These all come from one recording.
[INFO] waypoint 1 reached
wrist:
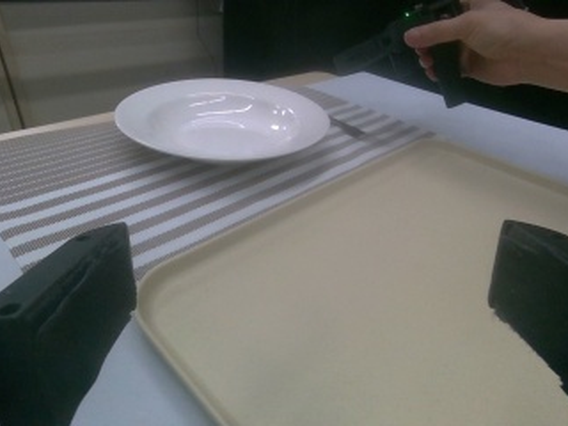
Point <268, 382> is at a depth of 18.9cm.
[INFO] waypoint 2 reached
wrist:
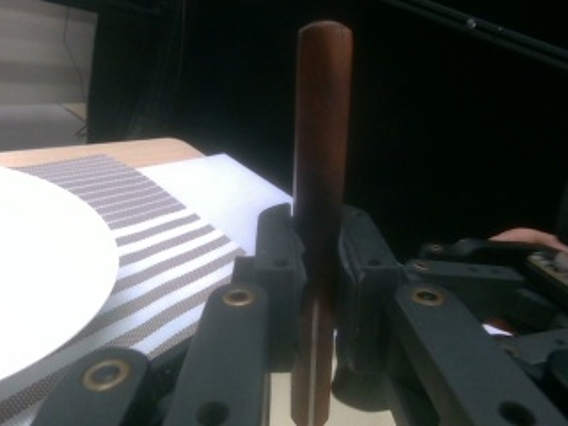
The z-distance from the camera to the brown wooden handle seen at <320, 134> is 7.8cm.
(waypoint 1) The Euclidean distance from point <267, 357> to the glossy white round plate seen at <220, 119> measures 30.9cm.
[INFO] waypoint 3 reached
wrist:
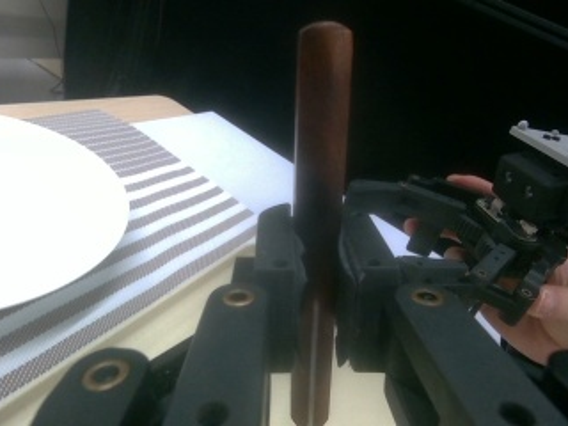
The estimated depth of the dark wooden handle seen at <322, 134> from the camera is 7.7cm.
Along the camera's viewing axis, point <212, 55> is 114.5cm out.
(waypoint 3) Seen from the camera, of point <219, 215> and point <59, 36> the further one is point <59, 36>.
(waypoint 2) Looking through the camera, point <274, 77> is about 106.0cm away.
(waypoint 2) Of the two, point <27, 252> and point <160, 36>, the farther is point <160, 36>.
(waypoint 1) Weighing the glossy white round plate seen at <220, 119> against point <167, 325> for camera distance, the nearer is point <167, 325>.
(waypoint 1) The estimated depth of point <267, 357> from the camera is 20.1cm.
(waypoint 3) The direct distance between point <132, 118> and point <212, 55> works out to 71.4cm.
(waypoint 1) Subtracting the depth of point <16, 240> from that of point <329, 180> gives 10.7cm.
